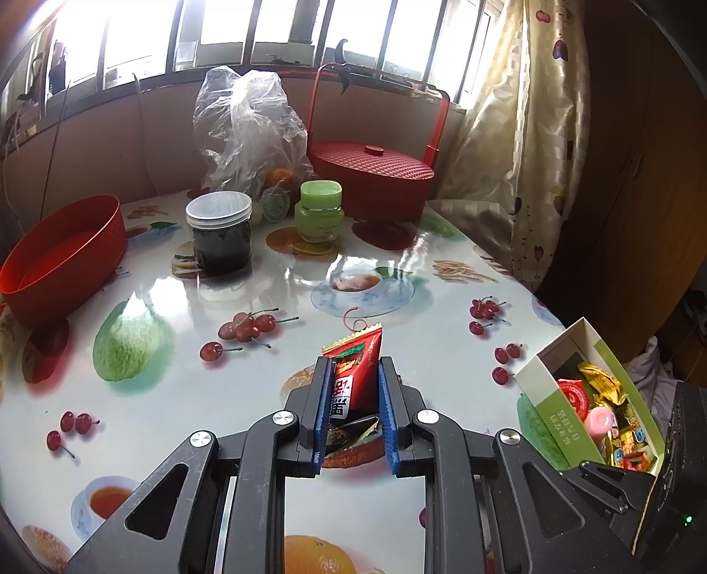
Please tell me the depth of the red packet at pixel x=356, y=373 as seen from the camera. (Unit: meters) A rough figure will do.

Close to 0.11 m.

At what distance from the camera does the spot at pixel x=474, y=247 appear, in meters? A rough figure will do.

About 0.39 m.

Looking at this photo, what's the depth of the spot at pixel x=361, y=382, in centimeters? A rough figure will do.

Close to 11 cm.

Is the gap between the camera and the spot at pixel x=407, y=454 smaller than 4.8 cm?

No.

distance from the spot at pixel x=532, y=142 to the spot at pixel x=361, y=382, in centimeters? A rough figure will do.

About 71 cm, straight-line.

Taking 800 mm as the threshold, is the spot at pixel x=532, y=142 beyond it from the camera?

No.

